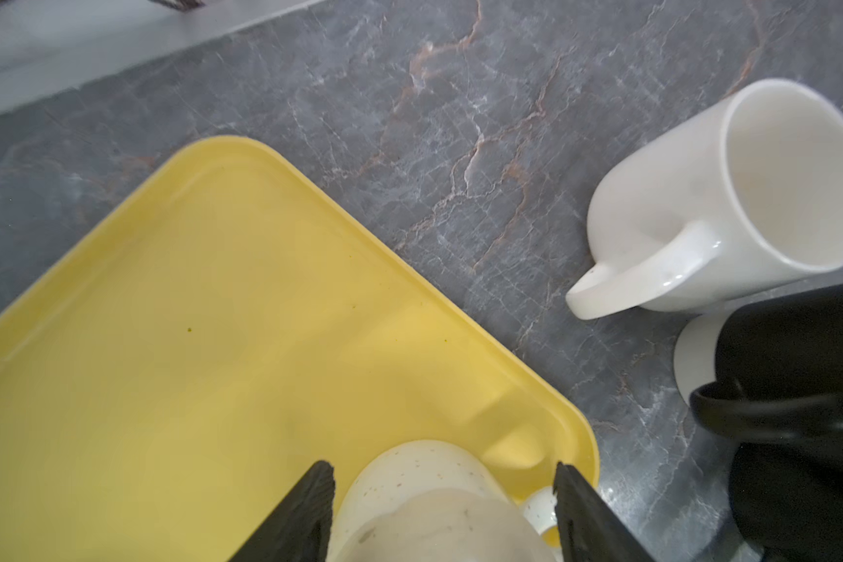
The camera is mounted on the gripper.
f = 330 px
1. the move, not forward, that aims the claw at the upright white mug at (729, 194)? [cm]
10.9 cm to the right; 6.2 cm up
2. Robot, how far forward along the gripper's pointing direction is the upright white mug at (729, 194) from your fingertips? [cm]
6.5 cm
